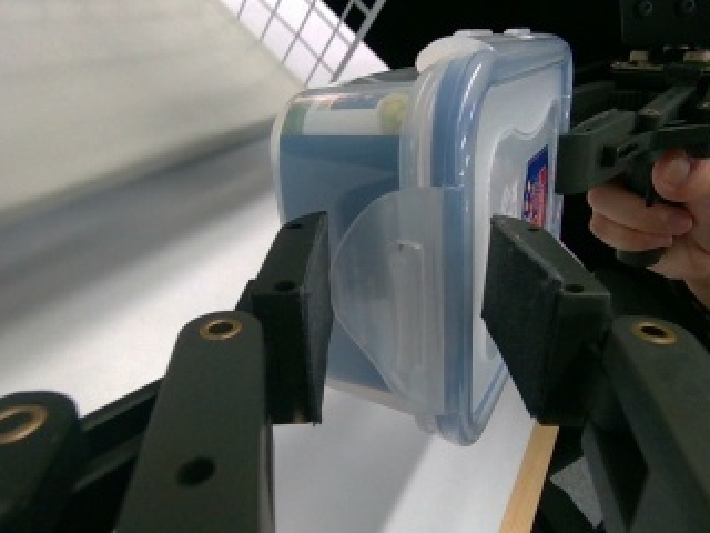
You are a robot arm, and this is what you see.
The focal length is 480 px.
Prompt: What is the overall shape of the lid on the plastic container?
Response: Rectangle with rounded corners

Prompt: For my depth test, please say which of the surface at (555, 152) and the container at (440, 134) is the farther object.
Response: The surface at (555, 152), I'd say.

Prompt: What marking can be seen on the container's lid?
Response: The lid has a small blue and red label on it.

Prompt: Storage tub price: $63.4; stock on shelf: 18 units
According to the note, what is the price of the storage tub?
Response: $63.4

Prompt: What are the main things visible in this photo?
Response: Plastic container, black gripper jaws, a hand, white surface, wire rack

